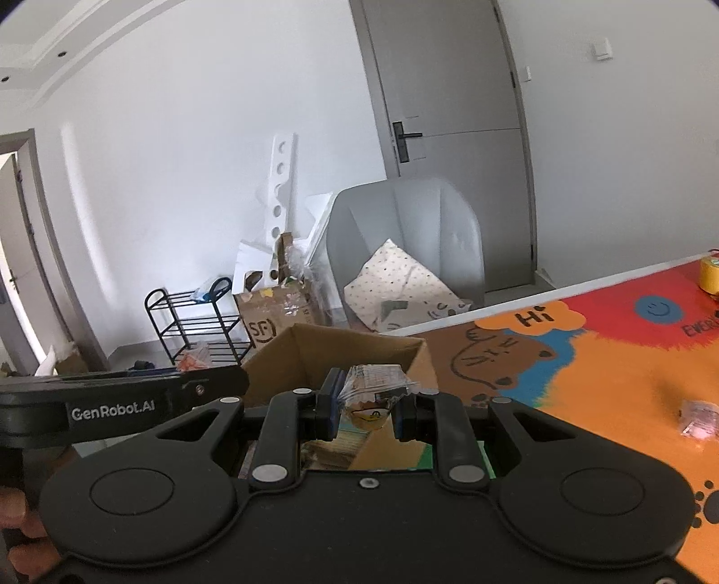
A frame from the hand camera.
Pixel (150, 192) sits 1.72 meters from the camera.
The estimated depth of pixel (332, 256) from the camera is 0.98 meters.
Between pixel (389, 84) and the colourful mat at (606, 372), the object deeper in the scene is pixel (389, 84).
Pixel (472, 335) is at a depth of 0.45 meters.
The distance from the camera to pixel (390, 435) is 0.22 meters.
